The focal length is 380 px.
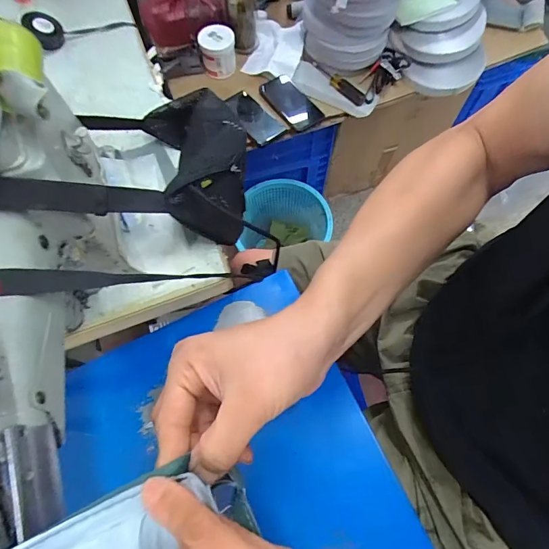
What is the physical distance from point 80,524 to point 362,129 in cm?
103.7

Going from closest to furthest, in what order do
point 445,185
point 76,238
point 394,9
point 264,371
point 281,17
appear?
1. point 264,371
2. point 445,185
3. point 76,238
4. point 394,9
5. point 281,17

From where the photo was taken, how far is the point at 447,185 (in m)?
0.30

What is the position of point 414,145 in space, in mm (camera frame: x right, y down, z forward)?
(442, -406, 1202)

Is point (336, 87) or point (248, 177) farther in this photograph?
point (248, 177)

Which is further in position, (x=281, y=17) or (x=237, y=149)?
(x=281, y=17)

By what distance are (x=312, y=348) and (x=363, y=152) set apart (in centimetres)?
101.7

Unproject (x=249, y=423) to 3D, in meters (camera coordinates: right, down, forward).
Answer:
(-0.014, 0.085, 0.217)

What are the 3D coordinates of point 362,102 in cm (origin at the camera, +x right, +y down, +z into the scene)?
(19.6, -38.3, 84.9)

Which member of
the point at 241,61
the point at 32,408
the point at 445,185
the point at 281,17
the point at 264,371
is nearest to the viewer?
the point at 264,371

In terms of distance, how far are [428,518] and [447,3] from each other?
3.244 ft

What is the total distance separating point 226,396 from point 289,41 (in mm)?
908

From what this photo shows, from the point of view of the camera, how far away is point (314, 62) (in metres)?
0.87

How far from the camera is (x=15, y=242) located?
29.8cm

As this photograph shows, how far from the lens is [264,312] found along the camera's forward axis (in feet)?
1.62

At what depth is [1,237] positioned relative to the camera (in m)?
0.29

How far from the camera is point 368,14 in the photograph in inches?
29.86

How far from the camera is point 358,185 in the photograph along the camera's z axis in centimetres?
128.7

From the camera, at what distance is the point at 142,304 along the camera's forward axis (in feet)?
1.44

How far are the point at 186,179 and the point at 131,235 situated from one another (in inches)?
4.38

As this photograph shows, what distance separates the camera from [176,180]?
1.297ft

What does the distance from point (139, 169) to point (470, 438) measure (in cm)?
48.3

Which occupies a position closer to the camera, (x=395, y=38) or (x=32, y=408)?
(x=32, y=408)
